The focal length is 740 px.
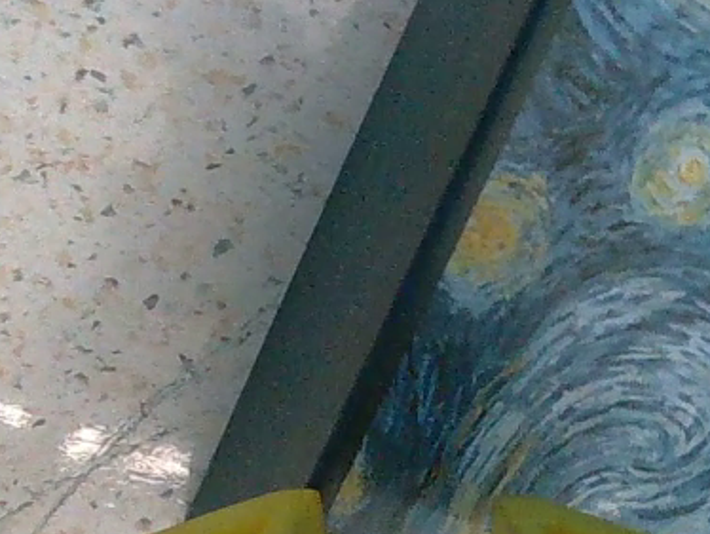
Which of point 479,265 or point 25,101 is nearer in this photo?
point 479,265

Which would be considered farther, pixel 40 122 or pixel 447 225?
pixel 40 122

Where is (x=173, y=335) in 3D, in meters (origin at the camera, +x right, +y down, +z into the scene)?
(-0.039, 0.015, 0.161)

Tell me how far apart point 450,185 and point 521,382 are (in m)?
0.026

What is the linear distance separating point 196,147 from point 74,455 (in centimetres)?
7.3

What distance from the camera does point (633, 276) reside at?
0.297 ft

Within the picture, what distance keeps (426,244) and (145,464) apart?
10.7cm

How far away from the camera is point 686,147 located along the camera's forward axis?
0.087m

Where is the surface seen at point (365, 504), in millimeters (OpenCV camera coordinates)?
(1, 30, 93)

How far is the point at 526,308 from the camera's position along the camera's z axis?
8.9cm

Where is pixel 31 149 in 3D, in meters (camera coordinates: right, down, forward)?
(-0.063, -0.023, 0.146)

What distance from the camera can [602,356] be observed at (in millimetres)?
93

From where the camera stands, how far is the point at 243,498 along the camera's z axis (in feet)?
0.407

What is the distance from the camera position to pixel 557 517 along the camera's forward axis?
0.080 metres

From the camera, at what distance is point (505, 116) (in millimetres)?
85

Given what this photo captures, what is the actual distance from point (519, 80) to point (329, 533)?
0.060m

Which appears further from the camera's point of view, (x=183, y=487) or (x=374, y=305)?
(x=183, y=487)

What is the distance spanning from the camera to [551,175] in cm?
8.6

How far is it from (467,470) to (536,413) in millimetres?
11

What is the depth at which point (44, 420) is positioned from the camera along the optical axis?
6.37 inches
